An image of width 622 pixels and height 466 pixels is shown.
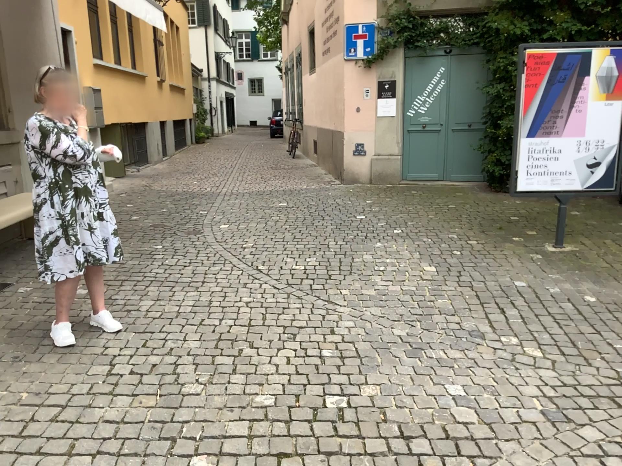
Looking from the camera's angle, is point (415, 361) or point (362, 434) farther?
point (415, 361)

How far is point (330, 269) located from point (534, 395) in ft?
7.40

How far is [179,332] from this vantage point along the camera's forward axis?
330cm

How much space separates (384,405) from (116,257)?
1.82m

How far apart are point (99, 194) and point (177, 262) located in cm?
179

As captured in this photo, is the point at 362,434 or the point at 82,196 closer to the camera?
the point at 362,434

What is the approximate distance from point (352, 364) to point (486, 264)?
2292 millimetres

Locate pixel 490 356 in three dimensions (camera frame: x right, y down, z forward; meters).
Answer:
(1.10, 0.74, 3.07)

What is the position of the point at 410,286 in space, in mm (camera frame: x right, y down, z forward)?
(857, 435, 4215)

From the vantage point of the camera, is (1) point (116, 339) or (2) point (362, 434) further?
(1) point (116, 339)

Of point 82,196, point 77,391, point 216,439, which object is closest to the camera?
point 216,439

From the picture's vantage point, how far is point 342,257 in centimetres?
500

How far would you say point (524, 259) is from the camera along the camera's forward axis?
4859mm

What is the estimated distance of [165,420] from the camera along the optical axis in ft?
7.76

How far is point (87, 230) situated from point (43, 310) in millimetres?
999

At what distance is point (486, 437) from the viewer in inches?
91.6

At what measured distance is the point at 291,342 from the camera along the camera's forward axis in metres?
3.21

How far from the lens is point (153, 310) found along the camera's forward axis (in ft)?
11.9

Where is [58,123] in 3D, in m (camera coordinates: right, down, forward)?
(-1.35, -0.60, 2.82)

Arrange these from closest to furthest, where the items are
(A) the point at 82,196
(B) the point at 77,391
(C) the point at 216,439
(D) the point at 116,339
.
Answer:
(C) the point at 216,439 < (B) the point at 77,391 < (A) the point at 82,196 < (D) the point at 116,339

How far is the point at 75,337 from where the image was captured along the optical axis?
10.4 ft

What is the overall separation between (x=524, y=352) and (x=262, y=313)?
1.73 meters

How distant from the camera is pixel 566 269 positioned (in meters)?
4.66
